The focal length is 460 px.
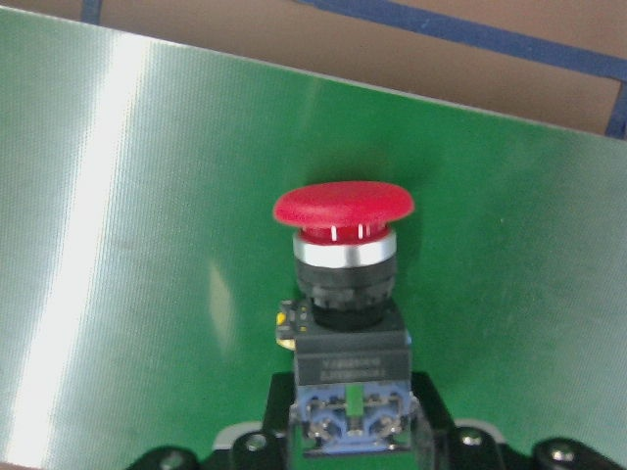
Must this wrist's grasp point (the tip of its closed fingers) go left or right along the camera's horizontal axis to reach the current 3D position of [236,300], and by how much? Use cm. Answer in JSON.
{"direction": "left", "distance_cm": 3.8}

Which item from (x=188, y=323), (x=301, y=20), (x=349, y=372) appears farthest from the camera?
(x=301, y=20)

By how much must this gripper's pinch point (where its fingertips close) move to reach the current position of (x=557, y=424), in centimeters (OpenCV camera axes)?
(7.6, 1.1, 0.3)

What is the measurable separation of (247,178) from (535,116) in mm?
145

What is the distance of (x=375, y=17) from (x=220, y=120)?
10.2 cm

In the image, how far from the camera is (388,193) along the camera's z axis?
130 millimetres

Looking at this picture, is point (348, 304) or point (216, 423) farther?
point (216, 423)

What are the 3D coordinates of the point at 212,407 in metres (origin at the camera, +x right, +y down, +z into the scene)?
(-0.036, 0.060, 0.159)

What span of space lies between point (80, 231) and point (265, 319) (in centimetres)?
6.7

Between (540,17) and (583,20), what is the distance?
20 millimetres

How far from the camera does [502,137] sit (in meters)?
0.144

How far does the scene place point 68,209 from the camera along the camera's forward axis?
5.76 inches

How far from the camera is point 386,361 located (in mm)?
131

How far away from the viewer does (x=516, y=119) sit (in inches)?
5.64

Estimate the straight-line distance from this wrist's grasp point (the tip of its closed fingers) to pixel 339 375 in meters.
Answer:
0.034

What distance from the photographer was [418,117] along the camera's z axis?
14.3cm

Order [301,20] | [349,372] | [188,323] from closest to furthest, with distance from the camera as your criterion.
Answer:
1. [349,372]
2. [188,323]
3. [301,20]

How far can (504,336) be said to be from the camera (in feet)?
0.516

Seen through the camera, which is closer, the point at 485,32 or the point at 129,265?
the point at 129,265

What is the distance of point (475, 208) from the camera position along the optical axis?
0.149 m

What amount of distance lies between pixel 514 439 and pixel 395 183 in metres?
0.103

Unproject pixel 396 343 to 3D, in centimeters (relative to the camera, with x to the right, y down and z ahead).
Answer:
(2.3, 3.1, 13.1)

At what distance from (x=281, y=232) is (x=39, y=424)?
0.358 feet

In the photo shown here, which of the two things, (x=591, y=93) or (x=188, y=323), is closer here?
(x=188, y=323)

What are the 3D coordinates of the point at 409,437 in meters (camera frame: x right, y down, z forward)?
(0.028, 0.060, 0.136)

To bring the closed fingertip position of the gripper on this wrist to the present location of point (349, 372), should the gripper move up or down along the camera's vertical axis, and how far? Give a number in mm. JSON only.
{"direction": "up", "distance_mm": 18}

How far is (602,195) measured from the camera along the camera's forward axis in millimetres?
148
